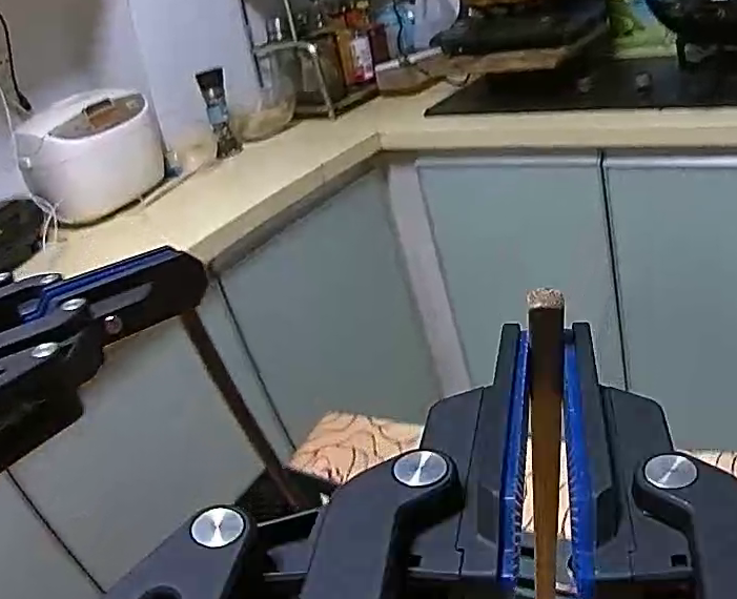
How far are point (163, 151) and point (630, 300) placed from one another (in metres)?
0.930

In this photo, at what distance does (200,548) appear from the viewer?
7.5cm

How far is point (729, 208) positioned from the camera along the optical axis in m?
0.884

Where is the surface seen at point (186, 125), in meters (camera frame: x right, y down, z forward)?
(-0.397, -0.344, 1.300)

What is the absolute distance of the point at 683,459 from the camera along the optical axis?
7.8 centimetres

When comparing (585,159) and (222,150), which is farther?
(222,150)

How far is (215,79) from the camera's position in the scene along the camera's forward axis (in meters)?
1.244

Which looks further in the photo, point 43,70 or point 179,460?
point 43,70

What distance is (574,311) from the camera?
1.172 m

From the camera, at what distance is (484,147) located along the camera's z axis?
1.093 m

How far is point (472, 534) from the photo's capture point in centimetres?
7.7

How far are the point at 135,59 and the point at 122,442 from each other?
2.537ft

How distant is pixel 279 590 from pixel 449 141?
1103mm

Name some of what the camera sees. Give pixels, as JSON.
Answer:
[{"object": "lighter chopstick", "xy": [546, 486]}]

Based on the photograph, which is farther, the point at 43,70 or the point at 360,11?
the point at 360,11

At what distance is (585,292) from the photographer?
113.4 cm

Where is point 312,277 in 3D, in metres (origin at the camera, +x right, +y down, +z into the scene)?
(-0.098, -0.036, 1.133)

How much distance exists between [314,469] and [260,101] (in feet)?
3.345
